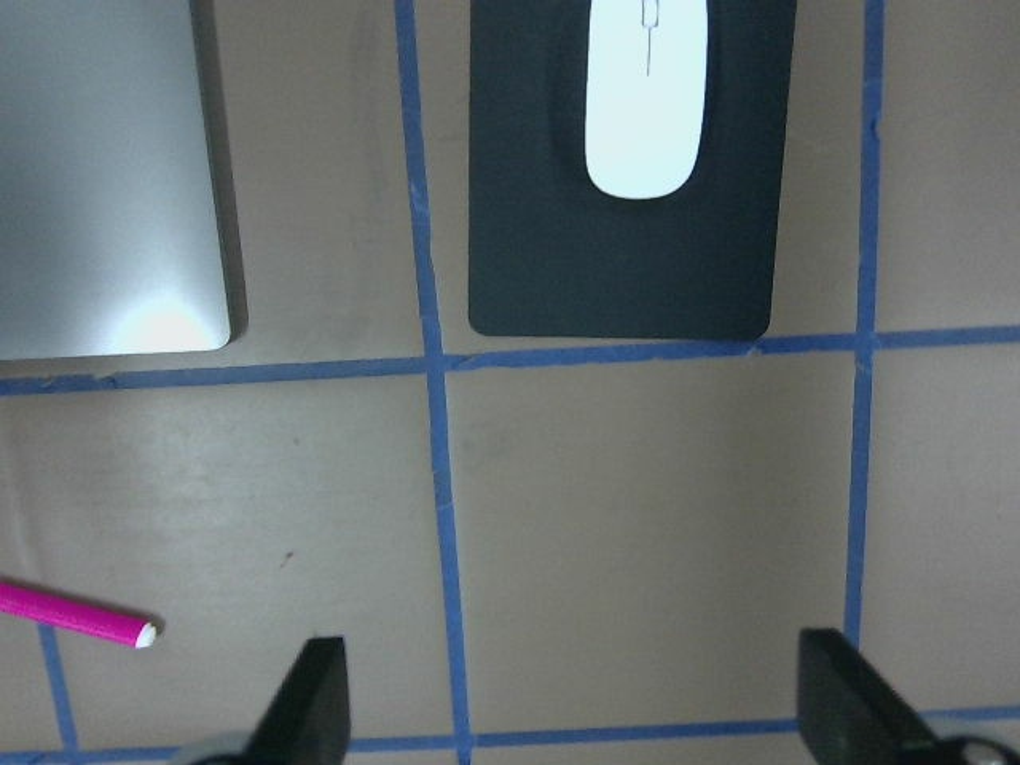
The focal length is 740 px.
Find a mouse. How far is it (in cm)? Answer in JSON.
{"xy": [646, 43], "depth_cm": 35.8}
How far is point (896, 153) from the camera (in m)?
0.391
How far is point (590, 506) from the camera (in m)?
0.429
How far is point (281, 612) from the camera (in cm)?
44.1
